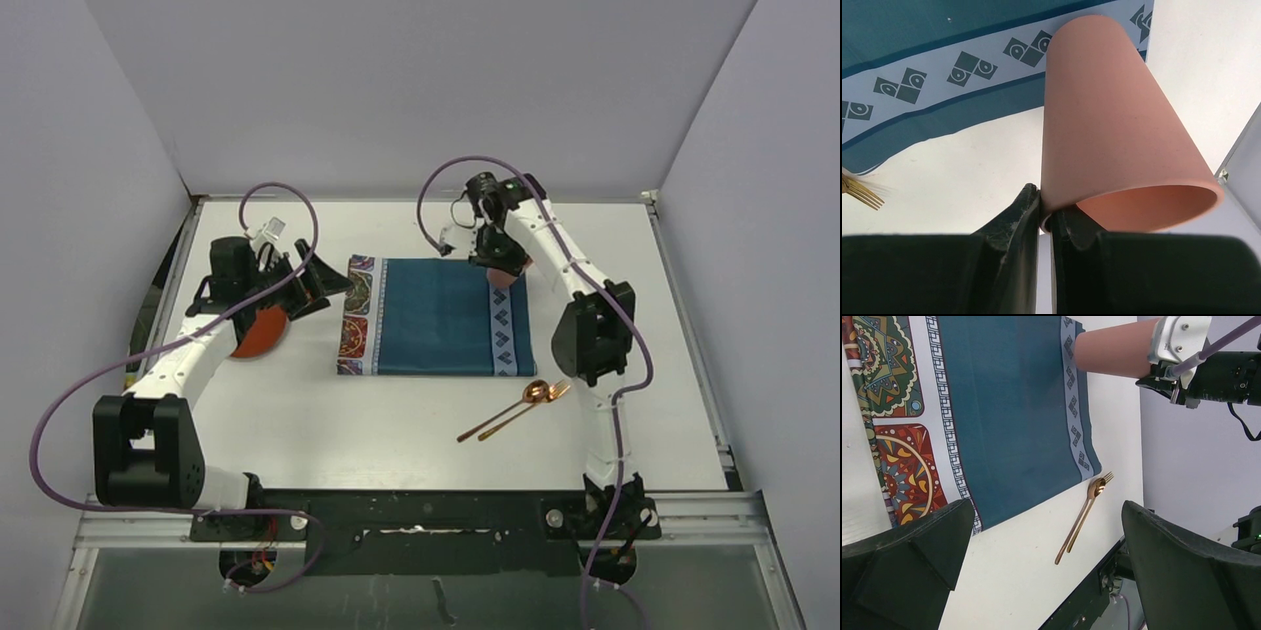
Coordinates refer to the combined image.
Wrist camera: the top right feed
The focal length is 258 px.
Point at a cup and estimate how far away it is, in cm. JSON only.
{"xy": [1104, 124], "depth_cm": 10.7}
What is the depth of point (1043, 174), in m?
0.122
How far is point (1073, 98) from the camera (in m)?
0.125
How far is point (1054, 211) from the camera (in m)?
0.102
